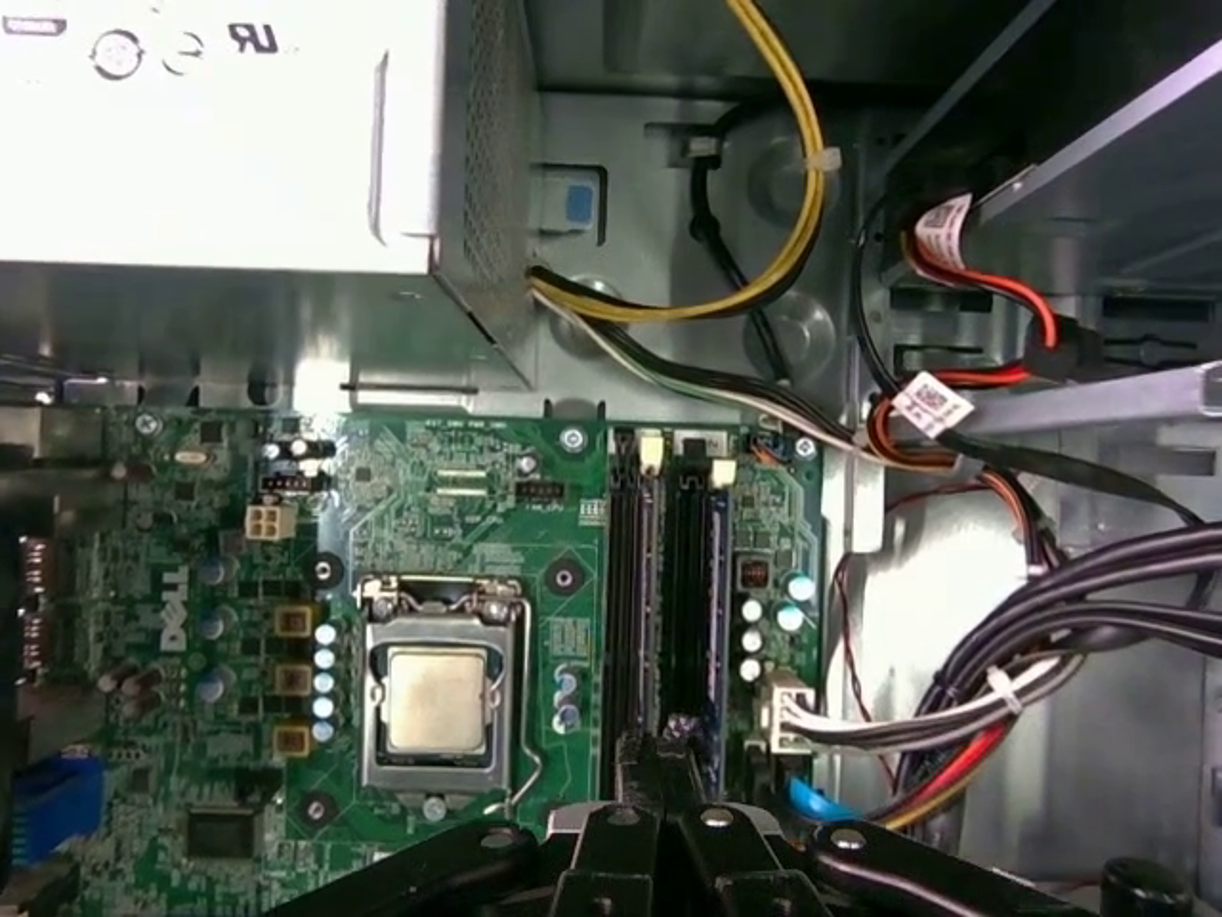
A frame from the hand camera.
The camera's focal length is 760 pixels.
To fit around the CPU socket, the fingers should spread 5 cm.
